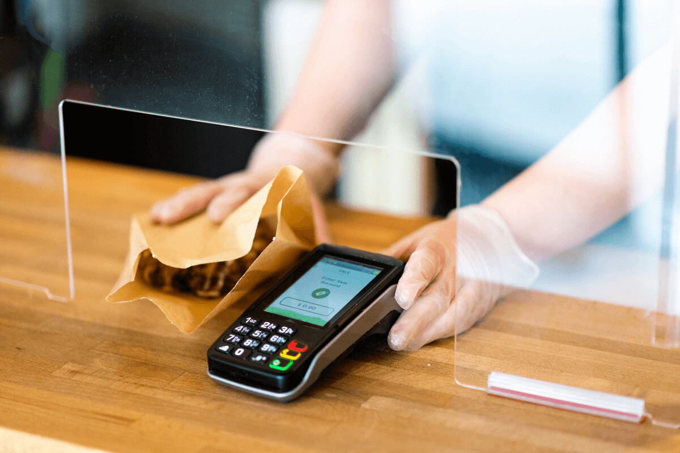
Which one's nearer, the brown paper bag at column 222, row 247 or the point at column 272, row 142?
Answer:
The brown paper bag at column 222, row 247
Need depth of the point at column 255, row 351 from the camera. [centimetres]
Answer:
82.9 centimetres
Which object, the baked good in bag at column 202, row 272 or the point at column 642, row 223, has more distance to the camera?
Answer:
The baked good in bag at column 202, row 272
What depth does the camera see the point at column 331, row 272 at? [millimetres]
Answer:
909 millimetres
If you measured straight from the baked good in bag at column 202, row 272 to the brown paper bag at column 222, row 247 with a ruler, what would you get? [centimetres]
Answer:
3.3 centimetres
